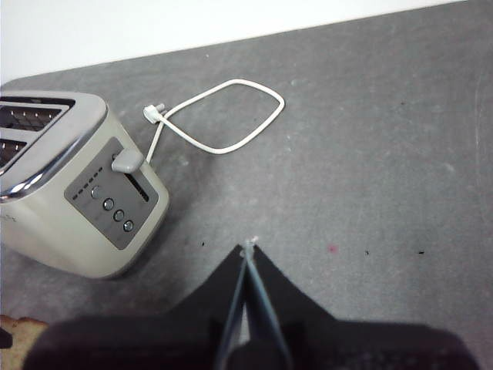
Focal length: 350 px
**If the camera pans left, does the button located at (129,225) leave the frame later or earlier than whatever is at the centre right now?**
later

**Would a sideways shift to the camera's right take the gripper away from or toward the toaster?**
away from

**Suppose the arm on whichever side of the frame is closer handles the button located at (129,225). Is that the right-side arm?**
no

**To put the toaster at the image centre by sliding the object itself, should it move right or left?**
right

